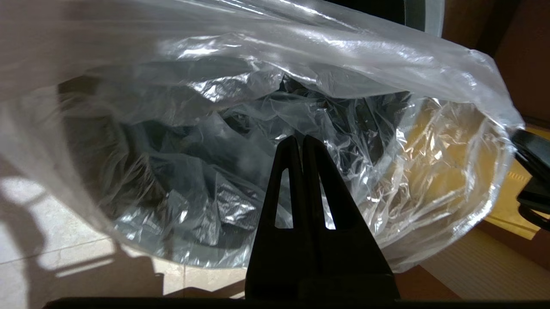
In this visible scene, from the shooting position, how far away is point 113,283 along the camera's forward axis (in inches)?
19.69

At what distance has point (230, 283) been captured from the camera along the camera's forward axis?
27.21 inches

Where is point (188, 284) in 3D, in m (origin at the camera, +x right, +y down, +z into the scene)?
(-0.183, 0.283, 0.608)

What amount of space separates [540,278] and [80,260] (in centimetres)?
87.6

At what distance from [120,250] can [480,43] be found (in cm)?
97.8

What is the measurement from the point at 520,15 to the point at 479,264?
0.594m

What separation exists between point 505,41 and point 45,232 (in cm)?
104.0

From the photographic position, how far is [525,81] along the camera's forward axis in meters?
0.672

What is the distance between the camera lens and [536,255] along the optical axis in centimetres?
60.0

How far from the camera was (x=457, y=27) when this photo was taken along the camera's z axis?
67.8 cm

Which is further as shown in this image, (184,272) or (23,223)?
(184,272)

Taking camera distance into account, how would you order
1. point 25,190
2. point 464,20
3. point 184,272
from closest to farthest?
point 25,190
point 184,272
point 464,20

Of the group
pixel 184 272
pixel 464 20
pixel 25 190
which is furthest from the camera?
pixel 464 20

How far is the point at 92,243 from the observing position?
0.446 m

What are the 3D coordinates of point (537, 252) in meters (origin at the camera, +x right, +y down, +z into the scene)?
(0.581, 0.212, 0.599)

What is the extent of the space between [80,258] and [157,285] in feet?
0.542

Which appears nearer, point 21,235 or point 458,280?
point 21,235

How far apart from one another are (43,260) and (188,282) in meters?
0.275

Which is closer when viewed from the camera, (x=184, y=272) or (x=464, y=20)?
(x=184, y=272)

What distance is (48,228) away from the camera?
1.312 ft

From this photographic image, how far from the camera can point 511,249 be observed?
0.621 metres

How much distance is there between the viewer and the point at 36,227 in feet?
1.280

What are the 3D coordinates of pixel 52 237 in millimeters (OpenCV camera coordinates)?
(-321, 120, 407)
